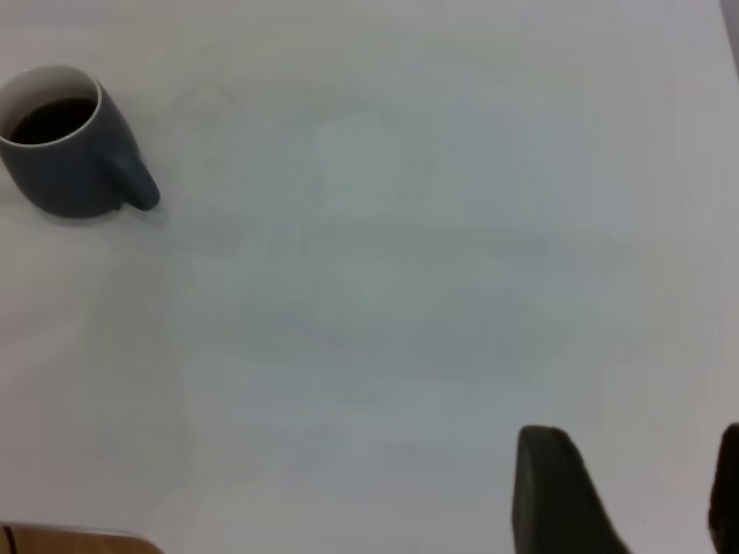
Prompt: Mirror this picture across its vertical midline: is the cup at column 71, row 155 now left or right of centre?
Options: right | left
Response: right

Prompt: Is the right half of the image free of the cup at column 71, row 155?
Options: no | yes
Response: yes

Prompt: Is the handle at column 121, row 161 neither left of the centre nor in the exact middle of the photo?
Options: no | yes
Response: no

